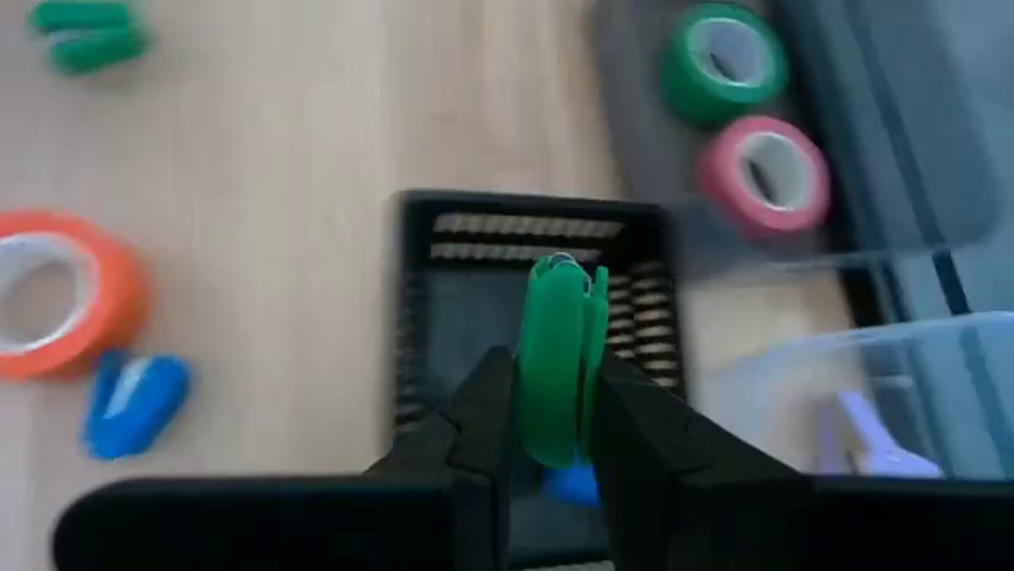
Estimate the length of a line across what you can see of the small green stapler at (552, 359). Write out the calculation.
Actual span ≈ 1.5 cm
Edge pixels: (518, 356), (598, 364)
Span in pixels = √((598 − 518)² + (364 − 356)²) = 80 px
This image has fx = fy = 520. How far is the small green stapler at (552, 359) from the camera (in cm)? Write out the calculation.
Distance = focal length × actual span ÷ span in pixels = 520 × 1.5 ÷ 80 = 9.8 cm
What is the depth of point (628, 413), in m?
0.076
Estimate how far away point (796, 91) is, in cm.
30.4
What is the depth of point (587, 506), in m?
0.225
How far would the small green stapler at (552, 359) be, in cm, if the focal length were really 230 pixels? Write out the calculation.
Distance = focal length × actual span ÷ span in pixels = 230 × 1.5 ÷ 80 = 4.3 cm
